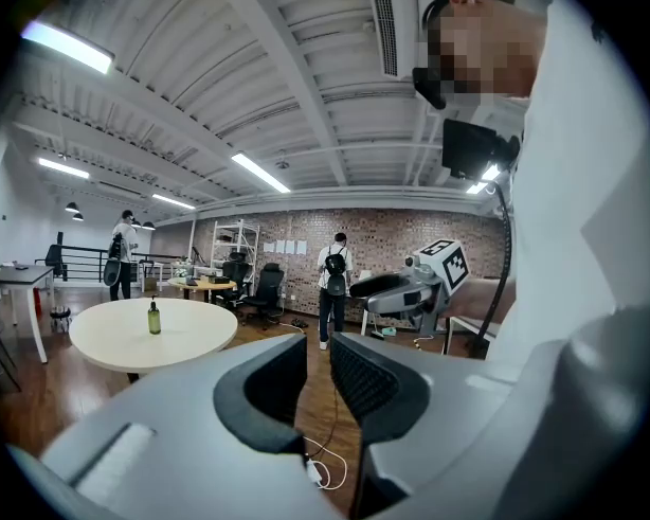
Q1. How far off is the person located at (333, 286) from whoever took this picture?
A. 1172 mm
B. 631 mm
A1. A

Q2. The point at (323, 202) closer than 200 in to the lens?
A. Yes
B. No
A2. A

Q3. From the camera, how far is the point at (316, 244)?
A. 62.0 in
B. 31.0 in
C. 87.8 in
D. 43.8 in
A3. C

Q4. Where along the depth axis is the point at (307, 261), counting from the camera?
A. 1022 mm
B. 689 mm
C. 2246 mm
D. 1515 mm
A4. C

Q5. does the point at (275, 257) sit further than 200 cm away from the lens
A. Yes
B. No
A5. A

